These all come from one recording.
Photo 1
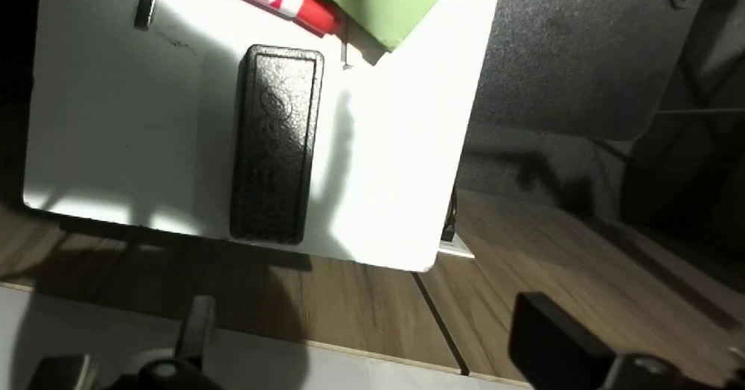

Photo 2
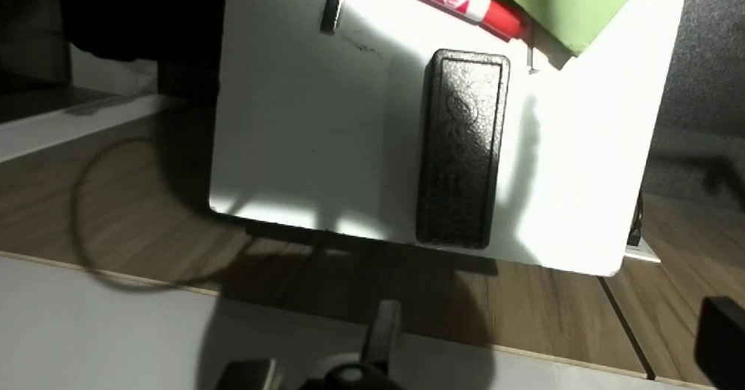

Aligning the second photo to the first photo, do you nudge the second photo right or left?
left
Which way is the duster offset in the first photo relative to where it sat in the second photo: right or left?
left
